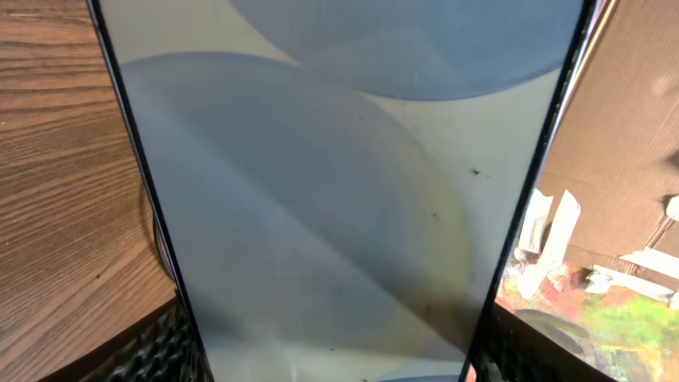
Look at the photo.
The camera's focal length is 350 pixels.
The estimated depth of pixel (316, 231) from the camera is 71 millimeters.
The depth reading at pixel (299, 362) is 93 millimeters.
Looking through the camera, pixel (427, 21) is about 52 millimeters away.
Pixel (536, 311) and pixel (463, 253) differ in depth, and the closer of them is pixel (463, 253).
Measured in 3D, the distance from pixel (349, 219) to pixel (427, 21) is 37 millimeters.
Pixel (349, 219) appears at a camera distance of 69 millimeters.
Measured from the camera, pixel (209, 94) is 58 millimeters away.
